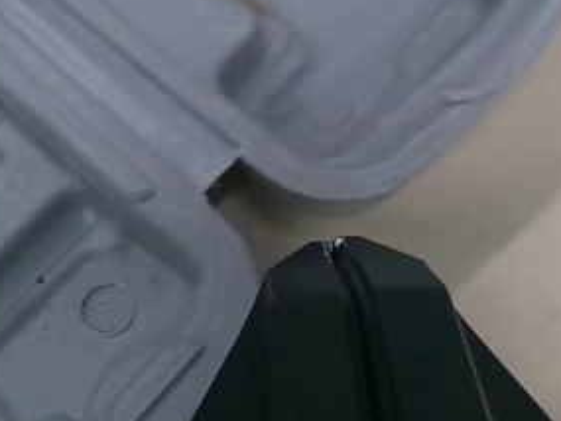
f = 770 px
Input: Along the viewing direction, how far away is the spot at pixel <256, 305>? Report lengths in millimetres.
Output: That's 75mm.
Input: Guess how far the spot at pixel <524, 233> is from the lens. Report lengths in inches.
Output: Depth: 5.4in.
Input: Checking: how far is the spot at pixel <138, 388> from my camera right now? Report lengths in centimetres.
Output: It's 11.6cm away.
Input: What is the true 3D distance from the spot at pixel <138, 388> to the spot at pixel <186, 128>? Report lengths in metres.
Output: Best guess: 0.040m.
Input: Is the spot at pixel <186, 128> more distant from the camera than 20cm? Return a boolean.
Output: false
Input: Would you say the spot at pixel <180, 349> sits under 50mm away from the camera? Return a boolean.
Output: false
